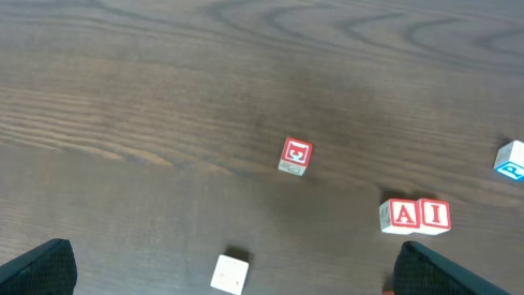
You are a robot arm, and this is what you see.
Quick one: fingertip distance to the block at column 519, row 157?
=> 43.8 centimeters
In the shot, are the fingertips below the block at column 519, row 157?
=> yes
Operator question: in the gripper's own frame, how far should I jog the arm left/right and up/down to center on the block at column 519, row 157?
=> right by 32.4 centimeters; down by 12.1 centimeters
